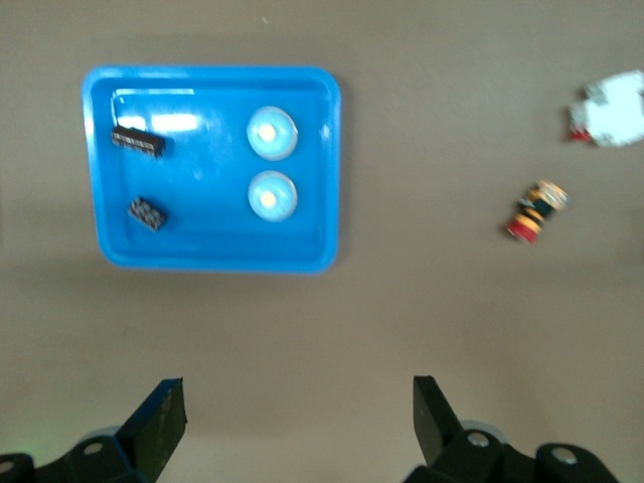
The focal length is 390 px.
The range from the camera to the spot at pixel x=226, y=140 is 0.530m.
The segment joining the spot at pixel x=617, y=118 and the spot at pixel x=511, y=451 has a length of 0.512m.
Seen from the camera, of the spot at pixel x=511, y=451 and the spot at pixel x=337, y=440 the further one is the spot at pixel x=337, y=440.
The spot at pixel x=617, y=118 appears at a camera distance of 0.464m.
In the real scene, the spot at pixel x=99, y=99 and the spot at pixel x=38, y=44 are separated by 0.119m, point to point.
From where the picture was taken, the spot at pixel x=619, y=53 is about 0.478m away.
